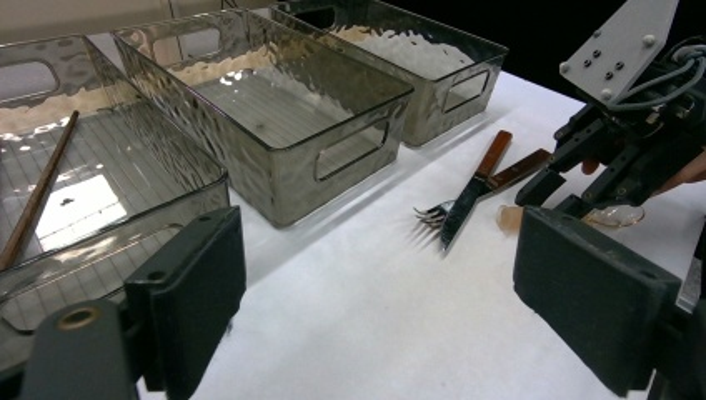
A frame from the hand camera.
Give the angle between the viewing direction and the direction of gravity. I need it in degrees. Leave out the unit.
47
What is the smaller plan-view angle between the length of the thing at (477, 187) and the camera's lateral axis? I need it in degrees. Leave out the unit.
58
